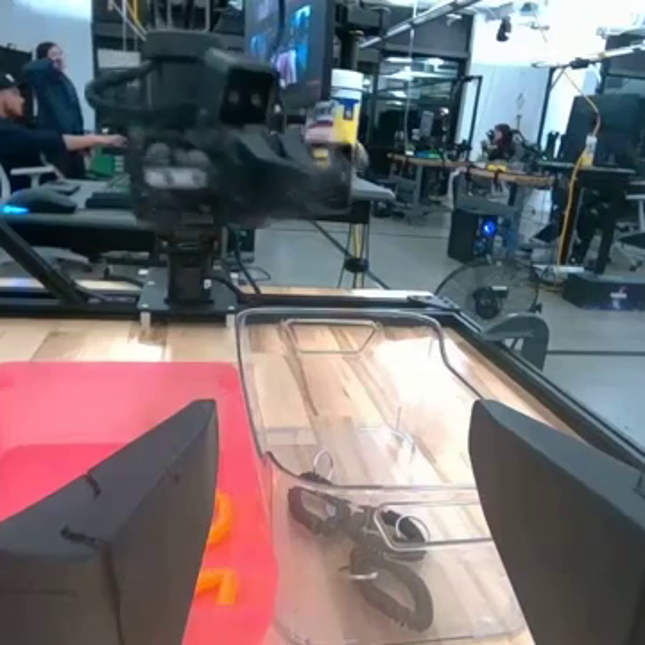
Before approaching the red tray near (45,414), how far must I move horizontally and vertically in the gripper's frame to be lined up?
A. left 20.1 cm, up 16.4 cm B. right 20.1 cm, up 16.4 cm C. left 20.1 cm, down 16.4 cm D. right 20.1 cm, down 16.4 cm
C

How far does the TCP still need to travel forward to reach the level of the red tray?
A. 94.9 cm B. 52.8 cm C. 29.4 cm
C

